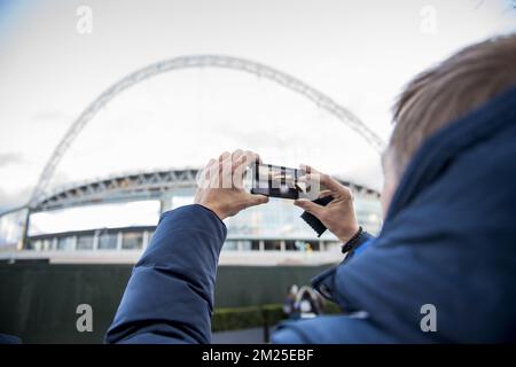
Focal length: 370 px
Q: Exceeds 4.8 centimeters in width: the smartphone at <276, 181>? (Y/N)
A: Y
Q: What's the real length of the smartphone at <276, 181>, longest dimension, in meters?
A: 0.130 meters
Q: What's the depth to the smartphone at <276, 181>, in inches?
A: 34.7 inches
